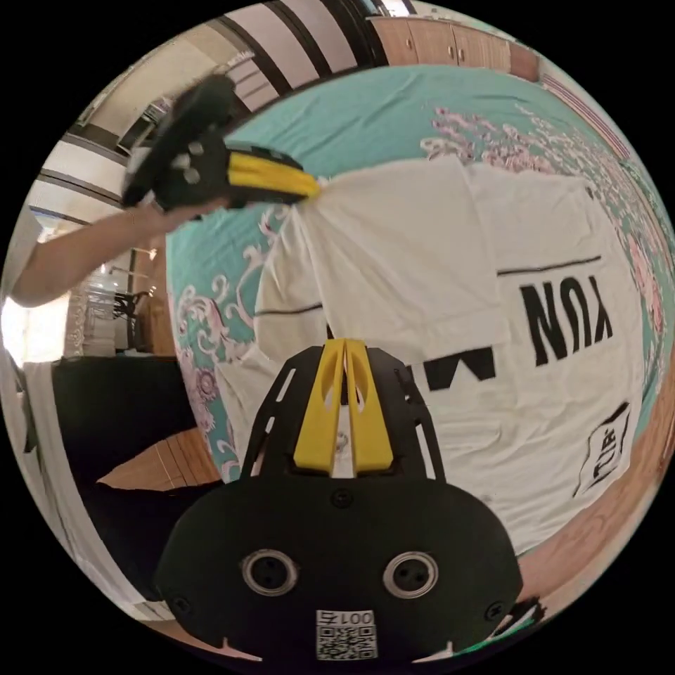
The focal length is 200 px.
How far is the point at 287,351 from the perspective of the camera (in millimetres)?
228

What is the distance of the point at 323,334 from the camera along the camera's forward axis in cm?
22.0

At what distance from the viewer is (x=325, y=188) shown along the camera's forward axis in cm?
21.7

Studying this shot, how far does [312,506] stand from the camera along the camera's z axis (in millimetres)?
42
